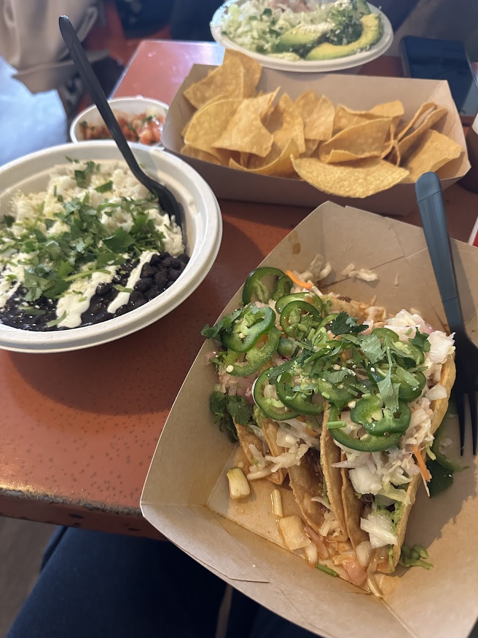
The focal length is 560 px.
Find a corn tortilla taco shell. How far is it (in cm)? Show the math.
Location: (412, 487)
Endpoints: (355, 546), (454, 362)
Size in the image = sqrt((454 - 355)^2 + (546 - 362)^2) = 209 px
Physical size ≈ 10.4 cm
Distance = focal length * physical size / size in the image = 560 * 10.4 / 209 = 27.9 cm
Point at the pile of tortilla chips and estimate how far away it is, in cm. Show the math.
Location: (309, 135)
Endpoints: (195, 112), (459, 156)
Size in the image = sqrt((459 - 195)^2 + (156 - 112)^2) = 268 px
Physical size ≈ 19.7 cm
Distance = focal length * physical size / size in the image = 560 * 19.7 / 268 = 41.2 cm
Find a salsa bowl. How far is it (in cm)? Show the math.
Location: (125, 118)
Endpoints: (69, 127), (166, 114)
Size in the image = sqrt((166 - 69)^2 + (127 - 114)^2) = 98 px
Physical size ≈ 8.5 cm
Distance = focal length * physical size / size in the image = 560 * 8.5 / 98 = 48.6 cm
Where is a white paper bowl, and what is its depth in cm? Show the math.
Location: (117, 107)
Endpoints: (69, 127), (163, 102)
Size in the image = sqrt((163 - 69)^2 + (127 - 102)^2) = 97 px
Physical size ≈ 8.5 cm
Distance = focal length * physical size / size in the image = 560 * 8.5 / 97 = 49.1 cm
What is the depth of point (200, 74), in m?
0.474
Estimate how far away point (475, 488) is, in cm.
28.0
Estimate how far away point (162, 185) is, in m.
0.383
